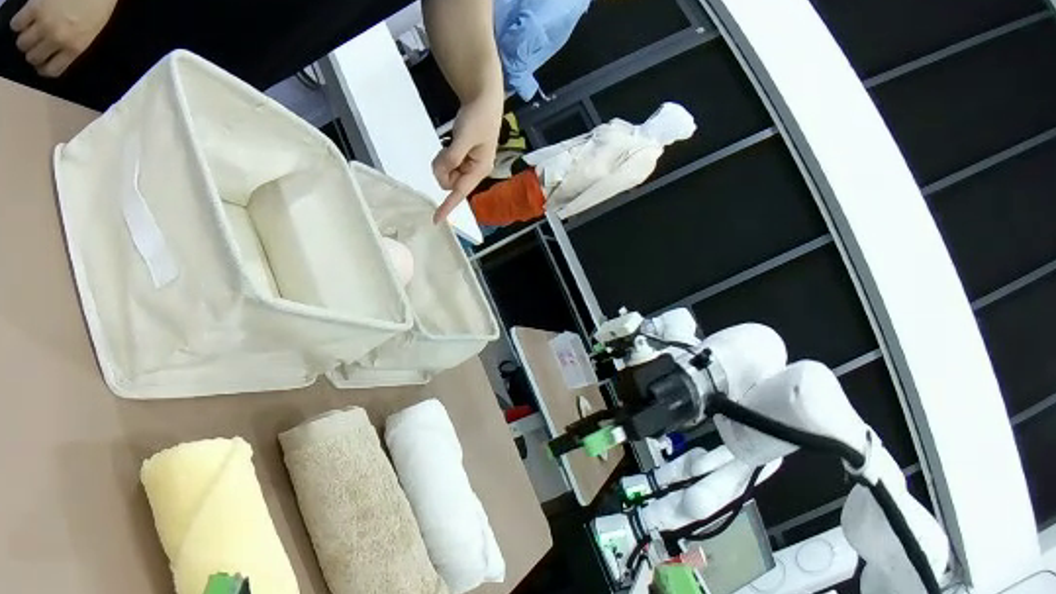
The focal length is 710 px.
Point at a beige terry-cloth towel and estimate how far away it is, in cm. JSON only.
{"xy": [381, 575], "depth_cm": 55.9}
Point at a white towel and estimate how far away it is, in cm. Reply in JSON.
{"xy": [420, 438], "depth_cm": 77.8}
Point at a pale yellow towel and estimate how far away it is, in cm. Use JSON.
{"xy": [212, 516], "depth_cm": 41.7}
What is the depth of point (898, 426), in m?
3.67
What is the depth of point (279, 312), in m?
0.46
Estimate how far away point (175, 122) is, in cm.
43.6
